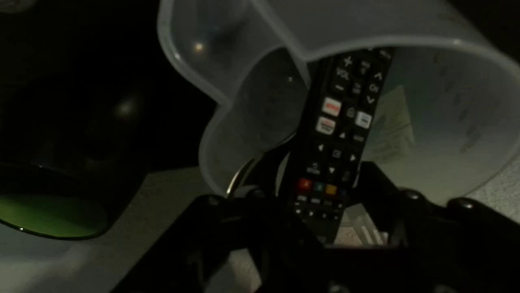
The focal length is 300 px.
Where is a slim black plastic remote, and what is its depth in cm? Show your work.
Pixel: (337, 142)
Edges: (297, 128), (364, 148)
Size in the image = √((364 - 297)² + (148 - 128)²) = 70 px
Real size ≈ 3.8 cm
Depth = focal length · real size / size in the image = 300 · 3.8 / 70 = 16.3 cm
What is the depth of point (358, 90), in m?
0.15
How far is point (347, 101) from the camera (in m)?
0.15
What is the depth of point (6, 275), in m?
0.28
